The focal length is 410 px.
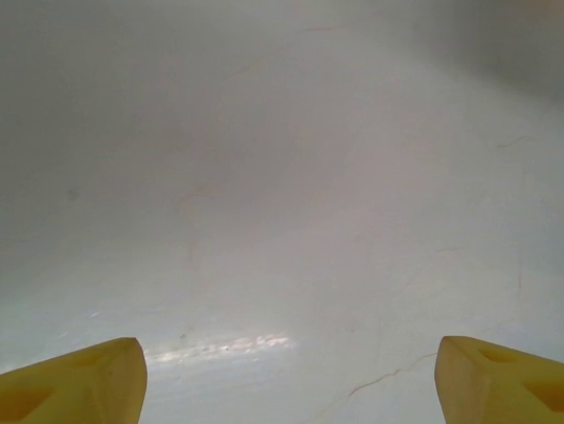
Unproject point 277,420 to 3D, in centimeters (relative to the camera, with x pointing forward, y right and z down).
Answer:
(20.4, -0.2, 10.3)

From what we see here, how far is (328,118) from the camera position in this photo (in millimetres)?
204

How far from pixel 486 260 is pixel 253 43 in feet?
0.707

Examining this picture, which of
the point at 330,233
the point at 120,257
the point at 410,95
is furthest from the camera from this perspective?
the point at 410,95

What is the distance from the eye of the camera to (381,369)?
23.9 cm

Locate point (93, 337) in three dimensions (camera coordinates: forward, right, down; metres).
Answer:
(0.155, -0.071, 0.047)

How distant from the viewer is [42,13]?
0.451 ft

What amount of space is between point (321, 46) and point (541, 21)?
0.209 meters

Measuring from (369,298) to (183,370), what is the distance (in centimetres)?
10.7

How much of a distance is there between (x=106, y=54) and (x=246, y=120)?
6.1 centimetres

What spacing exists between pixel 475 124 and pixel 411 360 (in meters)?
0.157

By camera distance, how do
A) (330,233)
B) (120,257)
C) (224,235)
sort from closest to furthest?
(120,257) → (224,235) → (330,233)

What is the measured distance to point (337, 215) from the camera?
21.2 centimetres

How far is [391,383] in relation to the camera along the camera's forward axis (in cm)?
24.5

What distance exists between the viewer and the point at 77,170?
0.148 metres

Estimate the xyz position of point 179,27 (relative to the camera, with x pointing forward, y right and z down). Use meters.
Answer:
(0.162, -0.041, -0.073)

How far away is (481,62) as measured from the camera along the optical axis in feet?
0.868

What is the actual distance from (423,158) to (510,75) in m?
0.106

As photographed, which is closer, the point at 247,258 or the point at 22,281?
the point at 22,281

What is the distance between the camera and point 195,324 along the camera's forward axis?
0.176 m

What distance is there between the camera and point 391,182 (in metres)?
0.230

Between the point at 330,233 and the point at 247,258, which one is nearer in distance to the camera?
the point at 247,258

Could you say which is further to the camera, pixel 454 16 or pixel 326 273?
pixel 454 16
